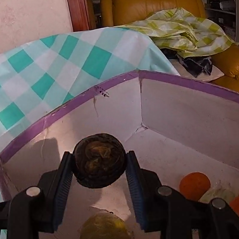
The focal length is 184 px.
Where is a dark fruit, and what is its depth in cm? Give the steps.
Pixel: (99, 161)
Opposite edges: (74, 162), (126, 159)
Size in the image = √((126 − 74)² + (162 − 159)²) = 52 px
Actual size ≈ 3.2 cm
Depth = focal length × actual size / size in the image = 184 × 3.2 / 52 = 11.3 cm
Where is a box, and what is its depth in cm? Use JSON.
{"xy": [214, 92], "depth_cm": 20.9}
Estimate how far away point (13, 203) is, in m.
0.07
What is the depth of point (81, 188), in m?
0.25
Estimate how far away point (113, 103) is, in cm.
27.7
